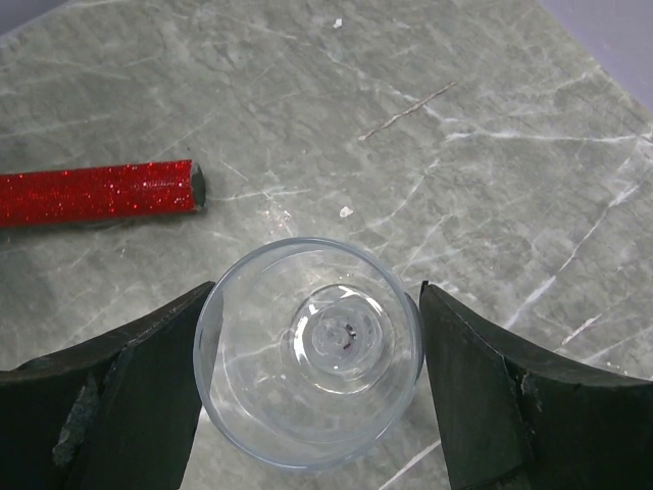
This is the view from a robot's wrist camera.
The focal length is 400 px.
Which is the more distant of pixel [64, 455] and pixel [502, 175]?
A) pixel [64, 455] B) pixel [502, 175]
B
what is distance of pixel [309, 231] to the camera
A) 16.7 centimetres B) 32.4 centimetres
B
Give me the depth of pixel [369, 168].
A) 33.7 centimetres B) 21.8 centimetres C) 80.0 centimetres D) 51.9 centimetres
A
